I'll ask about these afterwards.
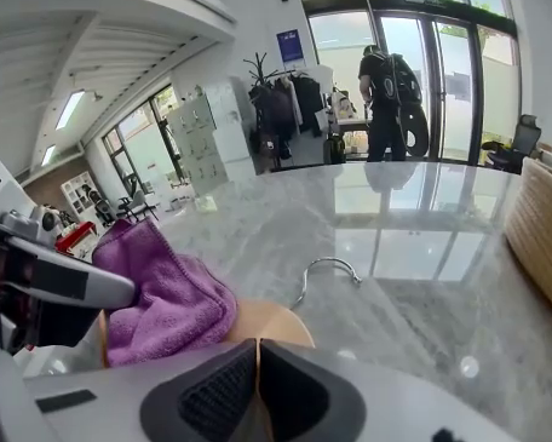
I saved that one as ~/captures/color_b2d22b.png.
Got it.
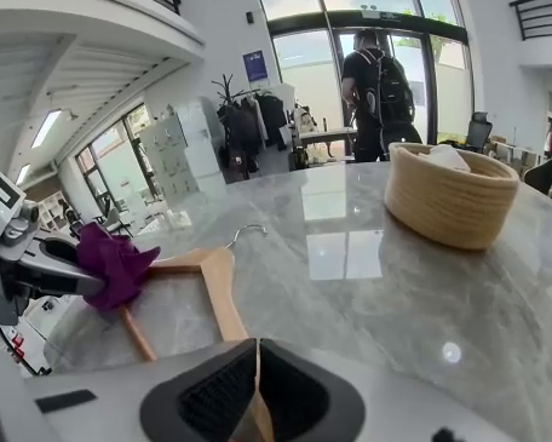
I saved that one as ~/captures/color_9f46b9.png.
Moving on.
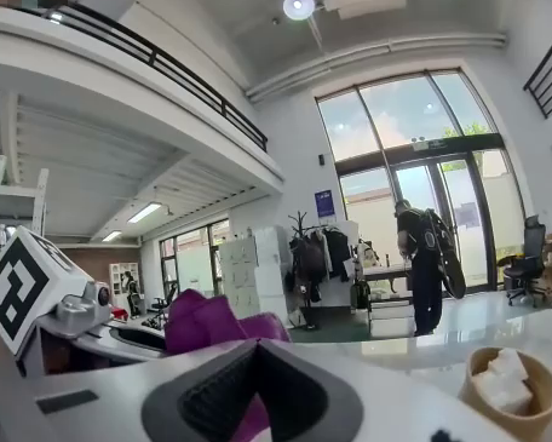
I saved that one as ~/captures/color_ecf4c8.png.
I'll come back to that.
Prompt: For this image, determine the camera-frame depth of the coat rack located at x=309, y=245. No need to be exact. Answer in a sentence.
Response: The depth is 252 cm.

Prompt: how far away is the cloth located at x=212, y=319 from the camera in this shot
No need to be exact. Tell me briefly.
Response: About 13 cm from the camera.

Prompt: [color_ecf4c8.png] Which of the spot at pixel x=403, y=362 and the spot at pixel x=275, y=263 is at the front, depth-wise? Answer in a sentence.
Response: The spot at pixel x=403, y=362 is closest.

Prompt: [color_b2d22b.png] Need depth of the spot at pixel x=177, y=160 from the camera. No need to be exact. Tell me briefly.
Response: Somewhere near 388 cm.

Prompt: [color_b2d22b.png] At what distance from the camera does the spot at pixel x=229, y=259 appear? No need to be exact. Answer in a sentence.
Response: It's 21 cm away.

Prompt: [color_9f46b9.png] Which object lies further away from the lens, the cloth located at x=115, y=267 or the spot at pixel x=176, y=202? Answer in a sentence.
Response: The spot at pixel x=176, y=202 is more distant.

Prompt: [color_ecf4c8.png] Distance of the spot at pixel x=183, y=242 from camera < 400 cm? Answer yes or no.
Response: no

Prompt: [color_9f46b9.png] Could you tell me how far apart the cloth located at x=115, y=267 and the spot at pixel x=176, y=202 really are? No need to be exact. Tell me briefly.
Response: About 352 cm apart.

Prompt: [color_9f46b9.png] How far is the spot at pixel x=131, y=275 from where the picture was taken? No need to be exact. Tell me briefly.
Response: Roughly 18 cm.

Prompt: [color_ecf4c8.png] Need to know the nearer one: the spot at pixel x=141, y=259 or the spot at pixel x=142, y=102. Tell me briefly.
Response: The spot at pixel x=142, y=102, by the look of it.

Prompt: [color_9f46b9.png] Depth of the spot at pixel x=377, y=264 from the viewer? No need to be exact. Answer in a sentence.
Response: I'd say 18 cm.

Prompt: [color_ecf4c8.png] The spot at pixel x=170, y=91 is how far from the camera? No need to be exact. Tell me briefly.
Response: Close to 144 cm.

